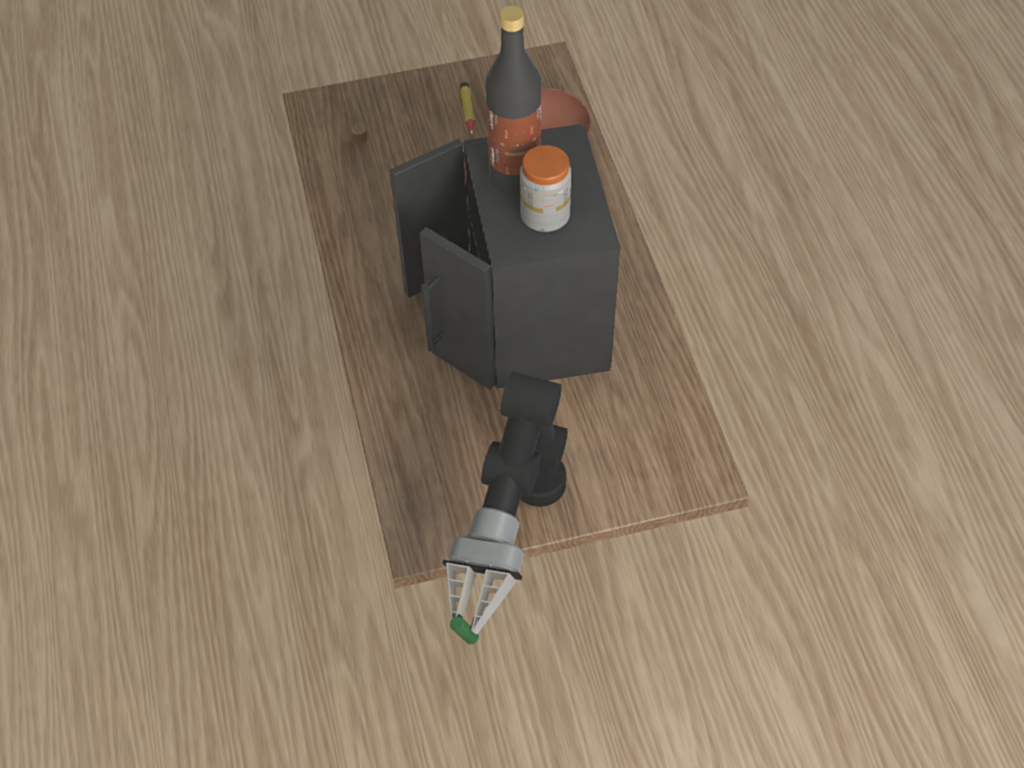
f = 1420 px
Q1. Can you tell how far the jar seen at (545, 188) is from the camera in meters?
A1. 1.94 metres

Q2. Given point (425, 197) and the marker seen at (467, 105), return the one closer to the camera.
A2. point (425, 197)

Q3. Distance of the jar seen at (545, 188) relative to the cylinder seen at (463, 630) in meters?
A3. 0.61 metres

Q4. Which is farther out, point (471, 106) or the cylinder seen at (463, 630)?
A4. point (471, 106)

